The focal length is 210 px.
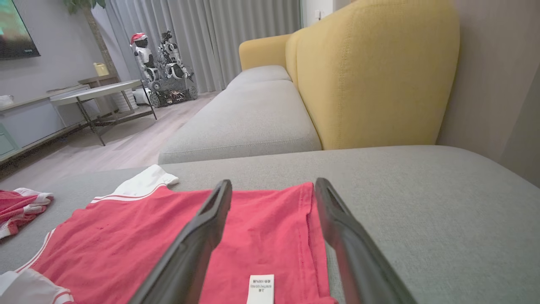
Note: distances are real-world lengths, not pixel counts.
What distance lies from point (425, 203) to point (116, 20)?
4.565 m

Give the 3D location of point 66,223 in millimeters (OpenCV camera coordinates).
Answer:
(-344, 92, 337)

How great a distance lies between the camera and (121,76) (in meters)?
3.242

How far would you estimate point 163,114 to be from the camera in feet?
8.701

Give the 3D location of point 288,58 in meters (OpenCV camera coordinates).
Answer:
(0.178, -1.103, 2.056)

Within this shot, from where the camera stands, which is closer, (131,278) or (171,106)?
(131,278)

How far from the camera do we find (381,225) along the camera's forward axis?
0.865 feet

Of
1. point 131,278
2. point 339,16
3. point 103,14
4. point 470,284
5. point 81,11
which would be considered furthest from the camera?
point 103,14

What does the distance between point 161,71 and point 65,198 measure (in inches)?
134.60

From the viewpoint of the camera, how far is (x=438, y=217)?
0.867ft

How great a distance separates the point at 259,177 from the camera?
1.285ft

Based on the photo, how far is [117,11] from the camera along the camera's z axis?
309.5cm

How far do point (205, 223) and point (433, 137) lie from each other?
0.699 meters

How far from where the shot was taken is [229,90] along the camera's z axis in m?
1.347

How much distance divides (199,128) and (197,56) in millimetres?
3281

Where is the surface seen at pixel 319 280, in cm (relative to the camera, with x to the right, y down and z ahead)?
(5.1, 11.5, 21.3)

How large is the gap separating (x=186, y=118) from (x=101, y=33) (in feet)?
6.879

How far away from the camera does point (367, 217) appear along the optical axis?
27.7cm

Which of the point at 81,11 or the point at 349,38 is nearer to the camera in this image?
the point at 349,38

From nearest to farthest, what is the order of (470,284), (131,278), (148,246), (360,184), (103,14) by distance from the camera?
(470,284) → (131,278) → (148,246) → (360,184) → (103,14)

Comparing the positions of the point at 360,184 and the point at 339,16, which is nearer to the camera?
the point at 360,184

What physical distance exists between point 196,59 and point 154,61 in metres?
0.639

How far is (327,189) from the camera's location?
100 mm
